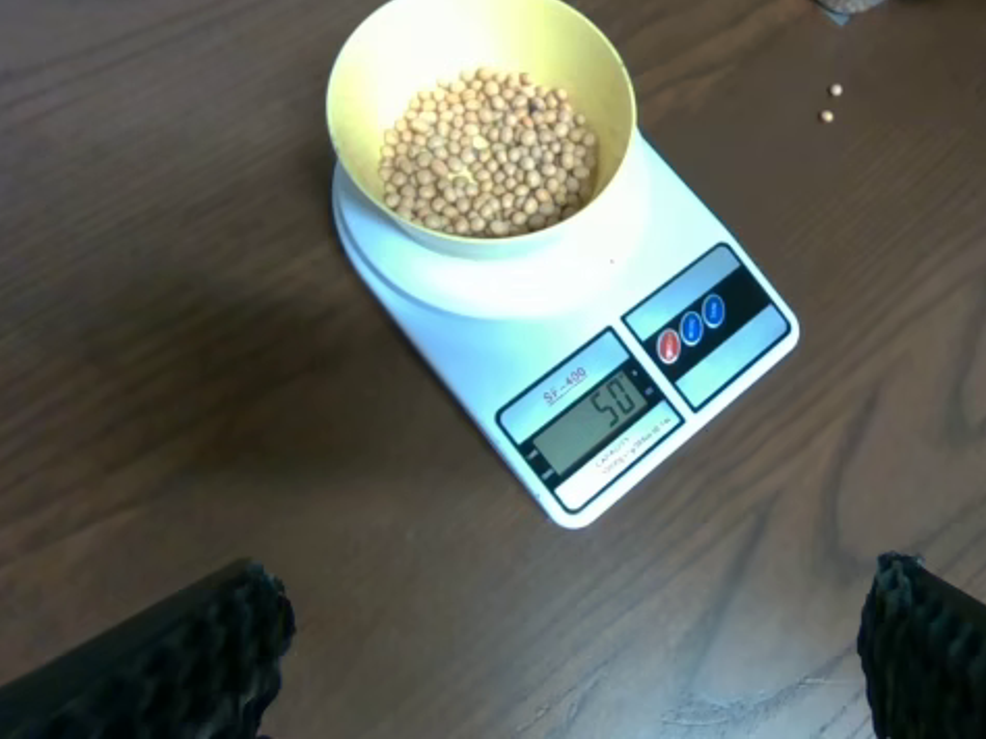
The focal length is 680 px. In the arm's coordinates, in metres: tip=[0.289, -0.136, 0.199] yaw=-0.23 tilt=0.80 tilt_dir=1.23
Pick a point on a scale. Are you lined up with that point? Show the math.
Scale: at (592, 341)
Where the gripper would land if lowered vertically: (524, 602)
Offset right in the picture: about 0.024 m
Offset up in the picture: about 0.110 m
Picture right, in the arm's axes = (cos(yaw), sin(yaw)) = (cos(-0.23), sin(-0.23)) = (0.974, -0.228)
Picture up, in the arm's axes = (-sin(yaw), cos(yaw)) = (0.228, 0.974)
Move = offset right * picture right + offset up * picture up = 0.024 * (0.974, -0.228) + 0.110 * (0.228, 0.974) = (0.048, 0.102) m
Goal = tip + move = (0.289, -0.136) + (0.048, 0.102) = (0.337, -0.034) m
Length of the move = sqrt(0.048^2 + 0.102^2) = 0.113 m
Lined up (within 0.02 m)? 0.113 >= 0.02, so no
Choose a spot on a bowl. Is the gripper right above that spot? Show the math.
Bowl: at (436, 34)
Where the gripper would land if lowered vertically: (524, 602)
Offset right in the picture: about -0.050 m
Offset up in the picture: about 0.226 m
Picture right, in the arm's axes = (cos(yaw), sin(yaw)) = (cos(-0.23), sin(-0.23)) = (0.974, -0.228)
Picture up, in the arm's axes = (-sin(yaw), cos(yaw)) = (0.228, 0.974)
Move = offset right * picture right + offset up * picture up = -0.050 * (0.974, -0.228) + 0.226 * (0.228, 0.974) = (0.003, 0.232) m
Goal = tip + move = (0.289, -0.136) + (0.003, 0.232) = (0.292, 0.096) m
Length of the move = sqrt(0.003^2 + 0.232^2) = 0.232 m
Lined up (within 0.02 m)? 0.232 >= 0.02, so no
